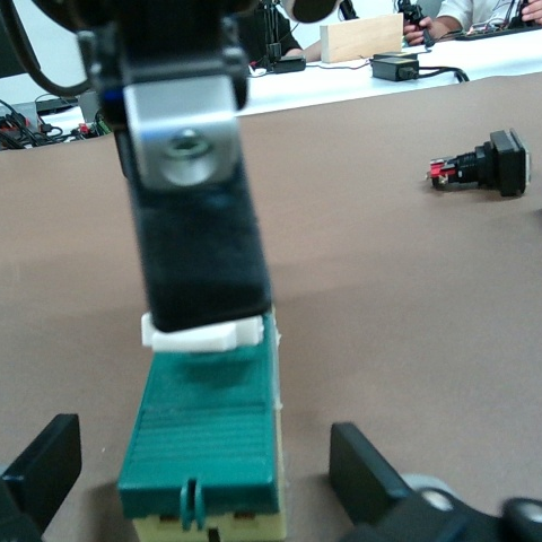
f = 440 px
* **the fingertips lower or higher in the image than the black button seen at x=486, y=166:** lower
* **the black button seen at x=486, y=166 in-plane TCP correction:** 18.9 cm to the right, then 12.7 cm up
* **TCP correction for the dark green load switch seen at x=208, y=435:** 0.3 cm to the right, then 1.9 cm up
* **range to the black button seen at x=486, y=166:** 31.0 cm
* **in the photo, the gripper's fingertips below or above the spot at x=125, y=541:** above
